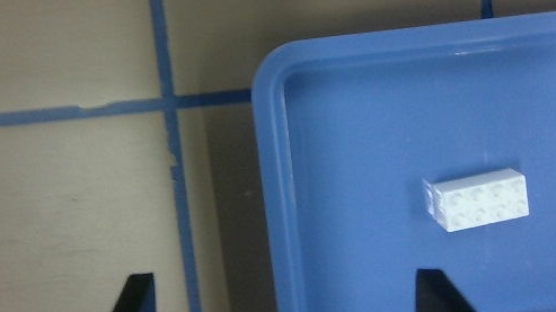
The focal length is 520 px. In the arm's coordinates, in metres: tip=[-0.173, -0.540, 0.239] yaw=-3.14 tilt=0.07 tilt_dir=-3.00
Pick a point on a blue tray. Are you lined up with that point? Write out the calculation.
Blue tray: pixel (365, 115)
Spot straight below the gripper: (238, 147)
Offset right in the picture: about 0.097 m
Offset up in the picture: about 0.023 m
Picture right, in the arm's axes = (cos(yaw), sin(yaw)) = (cos(-3.14), sin(-3.14)) = (-1.000, -0.002)
Picture up, in the arm's axes = (-sin(yaw), cos(yaw)) = (0.002, -1.000)
Move = offset right * picture right + offset up * picture up = 0.097 * (-1.000, -0.002) + 0.023 * (0.002, -1.000) = (-0.097, -0.023) m
Target = tip + move = (-0.173, -0.540) + (-0.097, -0.023) = (-0.270, -0.563) m
Distance to move = sqrt((-0.097)^2 + (-0.023)^2) = 0.100 m
Lined up (within 0.02 m)? 0.100 >= 0.02, so no
